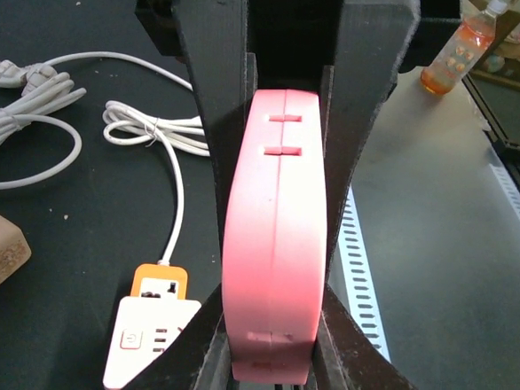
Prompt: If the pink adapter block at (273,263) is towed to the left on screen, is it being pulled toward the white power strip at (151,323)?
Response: yes

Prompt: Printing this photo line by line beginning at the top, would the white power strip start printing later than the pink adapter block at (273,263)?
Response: yes

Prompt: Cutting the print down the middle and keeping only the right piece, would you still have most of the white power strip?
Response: no

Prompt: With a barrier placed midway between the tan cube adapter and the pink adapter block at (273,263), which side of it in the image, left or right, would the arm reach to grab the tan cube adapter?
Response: left

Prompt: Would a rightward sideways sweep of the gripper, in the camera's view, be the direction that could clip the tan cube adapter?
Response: no

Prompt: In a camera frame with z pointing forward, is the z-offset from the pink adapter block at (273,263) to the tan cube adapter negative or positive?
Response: positive

